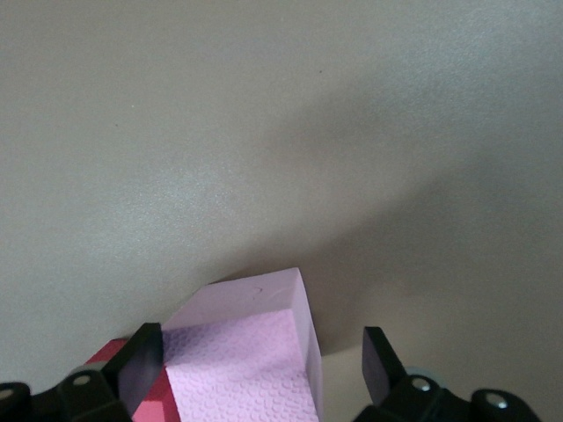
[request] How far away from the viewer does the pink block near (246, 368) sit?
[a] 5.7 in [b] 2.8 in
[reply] [a]
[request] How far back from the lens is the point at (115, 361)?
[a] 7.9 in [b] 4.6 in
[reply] [b]
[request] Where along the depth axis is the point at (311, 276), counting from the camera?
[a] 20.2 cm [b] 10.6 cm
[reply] [a]
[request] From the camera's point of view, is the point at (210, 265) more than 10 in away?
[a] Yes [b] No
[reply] [b]
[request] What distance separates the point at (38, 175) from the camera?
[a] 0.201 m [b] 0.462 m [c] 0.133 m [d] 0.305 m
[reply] [a]
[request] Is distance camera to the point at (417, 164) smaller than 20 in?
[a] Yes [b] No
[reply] [a]
